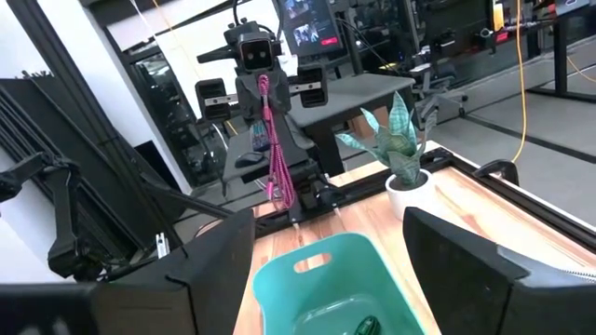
quick check: the point at <208, 311> or the point at <266, 277> closer to cam?
A: the point at <266, 277>
B: the point at <208, 311>
B: the point at <208, 311>

The point at <326, 171> — depth?
A: 1.12 m
B: 2.20 m
A: 1.12 m

closer to camera: the point at <168, 81> or the point at <108, 180>?
A: the point at <168, 81>
B: the point at <108, 180>
B: the point at <108, 180>

I'd like the distance from the camera to the point at <427, 102>.
A: 14.85 m
B: 6.95 m
C: 3.25 m
D: 1.52 m
C: 3.25 m

What distance separates the point at <266, 277> from the point at <427, 102>?
A: 3.25 m
B: 6.72 m
C: 2.26 m
D: 4.68 m
A: 3.25 m

How far is the point at <168, 81> from the point at <326, 171>?
A: 5.45 m
B: 2.97 m
C: 10.00 m
D: 1.62 m
B: 2.97 m

What distance is the point at <8, 245> from the camera at?
A: 0.92 m
B: 1.48 m
C: 3.82 m
D: 2.38 m
D: 2.38 m

